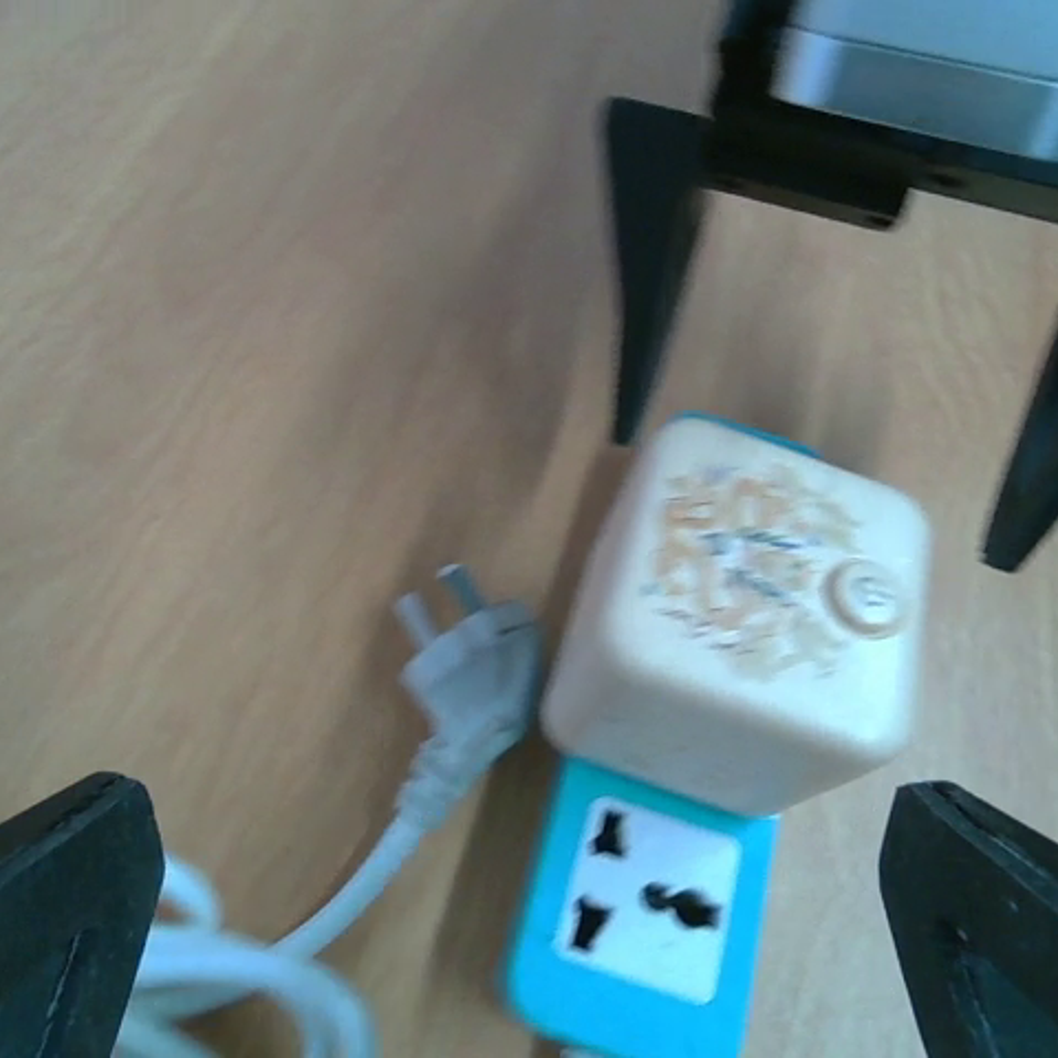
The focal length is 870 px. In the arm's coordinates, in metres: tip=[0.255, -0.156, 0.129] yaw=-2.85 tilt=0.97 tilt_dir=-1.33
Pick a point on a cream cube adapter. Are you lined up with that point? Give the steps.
Cream cube adapter: at (737, 666)
Going straight down, the gripper lands at: (484, 923)
Gap right in the picture ≈ 0.038 m
Gap up in the picture ≈ 0.032 m
Picture right, in the arm's axes = (cos(yaw), sin(yaw)) = (cos(-2.85), sin(-2.85)) = (-0.958, -0.287)
Picture up, in the arm's axes = (-sin(yaw), cos(yaw)) = (0.287, -0.958)
Move = gap right × picture right + gap up × picture up = 0.038 × (-0.958, -0.287) + 0.032 × (0.287, -0.958) = (-0.027, -0.042) m
Goal = tip + move = (0.255, -0.156) + (-0.027, -0.042) = (0.228, -0.198) m
Length of the move = √((-0.027)² + (-0.042)²) = 0.050 m
Lined up (within 0.02 m)? 0.050 ≥ 0.02, so no
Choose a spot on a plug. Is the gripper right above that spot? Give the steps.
Plug: at (472, 677)
Going straight down, the gripper lands at: (484, 923)
Gap right in the picture ≈ -0.006 m
Gap up in the picture ≈ 0.051 m
Picture right, in the arm's axes = (cos(yaw), sin(yaw)) = (cos(-2.85), sin(-2.85)) = (-0.958, -0.287)
Picture up, in the arm's axes = (-sin(yaw), cos(yaw)) = (0.287, -0.958)
Move = gap right × picture right + gap up × picture up = -0.006 × (-0.958, -0.287) + 0.051 × (0.287, -0.958) = (0.020, -0.047) m
Goal = tip + move = (0.255, -0.156) + (0.020, -0.047) = (0.275, -0.203) m
Length of the move = √(0.020² + (-0.047)²) = 0.051 m
Lined up (within 0.02 m)? 0.051 ≥ 0.02, so no
